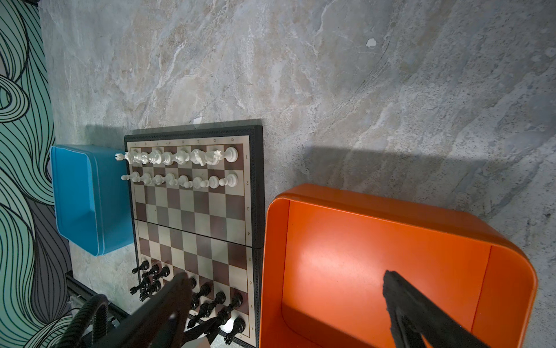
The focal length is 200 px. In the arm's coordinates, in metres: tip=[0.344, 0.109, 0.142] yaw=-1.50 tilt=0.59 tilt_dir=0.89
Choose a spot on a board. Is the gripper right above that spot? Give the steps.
Board: at (197, 228)
Where the gripper would land: (336, 211)
Offset right in the image ≈ -0.203 m
Offset up in the image ≈ -0.045 m
Image right, in the arm's axes = (cos(yaw), sin(yaw)) = (cos(-1.50), sin(-1.50)) = (0.071, -0.997)
Image up, in the arm's axes = (-sin(yaw), cos(yaw)) = (0.997, 0.071)
Move = offset right · image right + offset up · image up = -0.203 · (0.071, -0.997) + (-0.045) · (0.997, 0.071) = (-0.059, 0.199) m
New position = tip + move = (0.344, 0.109) + (-0.059, 0.199) = (0.285, 0.308) m
Distance to move = √((-0.059)² + 0.199²) = 0.208 m
Lined up (within 0.02 m)? 0.208 ≥ 0.02, so no
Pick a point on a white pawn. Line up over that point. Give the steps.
White pawn: at (230, 180)
Where the gripper would land: (336, 211)
Offset right in the image ≈ -0.127 m
Offset up in the image ≈ 0.028 m
Image right, in the arm's axes = (cos(yaw), sin(yaw)) = (cos(-1.50), sin(-1.50)) = (0.071, -0.997)
Image up, in the arm's axes = (-sin(yaw), cos(yaw)) = (0.997, 0.071)
Move = offset right · image right + offset up · image up = -0.127 · (0.071, -0.997) + 0.028 · (0.997, 0.071) = (0.019, 0.129) m
New position = tip + move = (0.344, 0.109) + (0.019, 0.129) = (0.363, 0.238) m
Distance to move = √(0.019² + 0.129²) = 0.130 m
Lined up before moving (within 0.02 m)? 0.130 ≥ 0.02, so no
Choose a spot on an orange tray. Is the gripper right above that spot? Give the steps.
Orange tray: at (340, 236)
Where the gripper would land: (336, 211)
Offset right in the image ≈ 0.004 m
Offset up in the image ≈ -0.024 m
Image right, in the arm's axes = (cos(yaw), sin(yaw)) = (cos(-1.50), sin(-1.50)) = (0.071, -0.997)
Image up, in the arm's axes = (-sin(yaw), cos(yaw)) = (0.997, 0.071)
Move = offset right · image right + offset up · image up = 0.004 · (0.071, -0.997) + (-0.024) · (0.997, 0.071) = (-0.024, -0.006) m
New position = tip + move = (0.344, 0.109) + (-0.024, -0.006) = (0.320, 0.103) m
Distance to move = √((-0.024)² + (-0.006)²) = 0.025 m
Lined up (within 0.02 m)? 0.025 ≥ 0.02, so no
